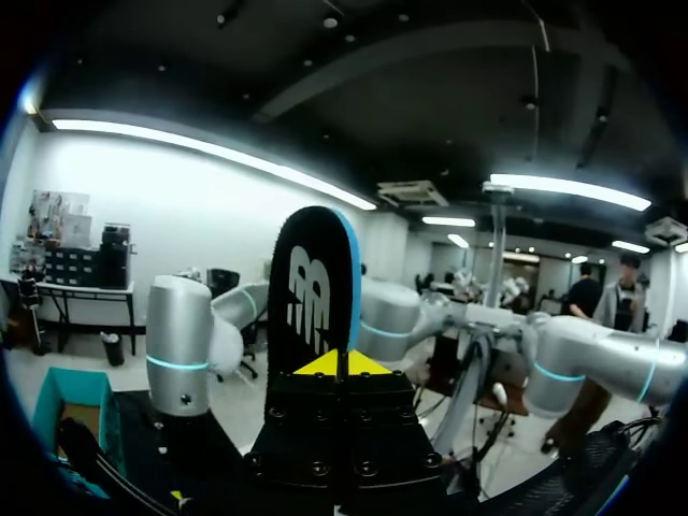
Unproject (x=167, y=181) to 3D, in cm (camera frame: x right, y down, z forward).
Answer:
(-228.4, -106.7, 208.4)

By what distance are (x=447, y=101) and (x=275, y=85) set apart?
200.8 cm

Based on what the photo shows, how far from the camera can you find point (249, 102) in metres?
2.318

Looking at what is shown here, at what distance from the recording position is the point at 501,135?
2.192 meters

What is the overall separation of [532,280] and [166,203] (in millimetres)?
8467

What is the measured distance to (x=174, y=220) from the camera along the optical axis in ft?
7.404

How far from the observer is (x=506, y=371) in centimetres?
102.0

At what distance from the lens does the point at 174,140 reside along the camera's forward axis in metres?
1.748

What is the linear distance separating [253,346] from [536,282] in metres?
7.298

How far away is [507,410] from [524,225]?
5803mm

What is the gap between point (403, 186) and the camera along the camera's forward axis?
3389mm

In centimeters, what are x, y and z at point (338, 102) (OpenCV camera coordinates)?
(-10.7, -214.9, 245.6)

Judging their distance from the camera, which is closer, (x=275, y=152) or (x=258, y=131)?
(x=258, y=131)

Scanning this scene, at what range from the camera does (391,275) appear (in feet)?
17.943

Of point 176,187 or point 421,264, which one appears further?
point 421,264

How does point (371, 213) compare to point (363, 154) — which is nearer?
point (363, 154)

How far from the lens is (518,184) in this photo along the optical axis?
1.849m

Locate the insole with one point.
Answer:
(314, 290)
